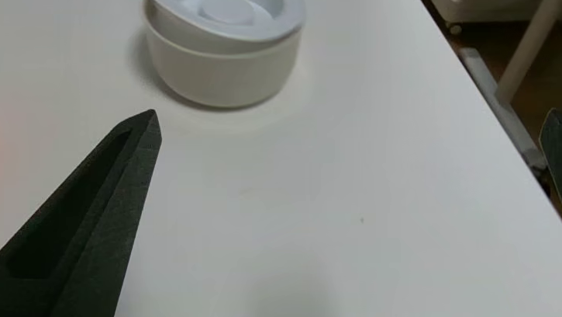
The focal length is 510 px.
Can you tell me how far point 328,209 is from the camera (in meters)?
0.314

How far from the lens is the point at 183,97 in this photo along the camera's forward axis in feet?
1.201

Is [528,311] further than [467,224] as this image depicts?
No

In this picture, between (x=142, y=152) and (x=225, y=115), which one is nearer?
(x=142, y=152)

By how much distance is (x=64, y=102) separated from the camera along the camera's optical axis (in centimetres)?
35.0

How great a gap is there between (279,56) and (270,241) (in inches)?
4.76

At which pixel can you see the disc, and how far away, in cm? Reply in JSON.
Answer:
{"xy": [229, 6], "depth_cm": 35.0}

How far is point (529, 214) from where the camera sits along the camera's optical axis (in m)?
0.327

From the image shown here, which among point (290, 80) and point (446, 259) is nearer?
point (446, 259)

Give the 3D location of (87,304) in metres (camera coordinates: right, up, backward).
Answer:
(-0.033, -0.025, -0.089)

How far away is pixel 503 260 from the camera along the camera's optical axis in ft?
0.990

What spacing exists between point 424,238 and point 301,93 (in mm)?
143

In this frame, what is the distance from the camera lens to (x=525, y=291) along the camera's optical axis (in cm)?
28.8

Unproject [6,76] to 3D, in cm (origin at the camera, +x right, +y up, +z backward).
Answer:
(-19.1, 5.7, -35.9)

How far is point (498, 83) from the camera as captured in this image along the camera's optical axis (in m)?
1.525

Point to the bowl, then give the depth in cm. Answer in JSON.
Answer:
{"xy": [224, 67], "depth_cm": 31.9}

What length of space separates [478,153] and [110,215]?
0.316m

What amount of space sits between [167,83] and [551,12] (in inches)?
48.26

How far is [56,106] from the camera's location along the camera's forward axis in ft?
1.135
